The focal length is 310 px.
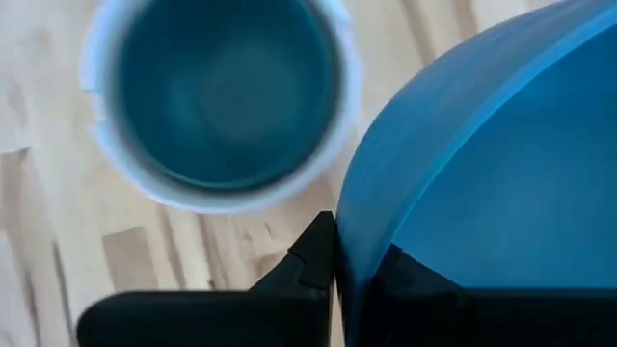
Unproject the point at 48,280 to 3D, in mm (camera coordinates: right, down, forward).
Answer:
(-250, 104, 300)

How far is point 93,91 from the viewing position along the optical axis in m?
0.206

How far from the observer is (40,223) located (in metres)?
0.302

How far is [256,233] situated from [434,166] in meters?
0.242

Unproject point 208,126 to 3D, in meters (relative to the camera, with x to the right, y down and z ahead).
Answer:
(-0.081, -0.038, 0.256)

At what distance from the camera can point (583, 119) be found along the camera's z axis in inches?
4.86

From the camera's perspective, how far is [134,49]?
22.2 centimetres

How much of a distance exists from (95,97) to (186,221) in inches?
5.22

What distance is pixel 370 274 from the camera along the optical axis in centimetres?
6.8

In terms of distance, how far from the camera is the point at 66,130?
0.993ft

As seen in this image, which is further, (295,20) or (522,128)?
(295,20)

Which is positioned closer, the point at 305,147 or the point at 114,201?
the point at 305,147

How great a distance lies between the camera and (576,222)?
0.137 meters

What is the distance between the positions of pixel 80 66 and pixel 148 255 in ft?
0.648

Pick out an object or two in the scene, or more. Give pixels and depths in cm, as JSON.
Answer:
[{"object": "grey-blue bowl", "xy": [481, 173], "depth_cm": 13.1}]

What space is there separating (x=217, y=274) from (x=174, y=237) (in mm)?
54

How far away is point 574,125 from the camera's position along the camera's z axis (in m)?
0.125

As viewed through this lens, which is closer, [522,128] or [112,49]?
[522,128]
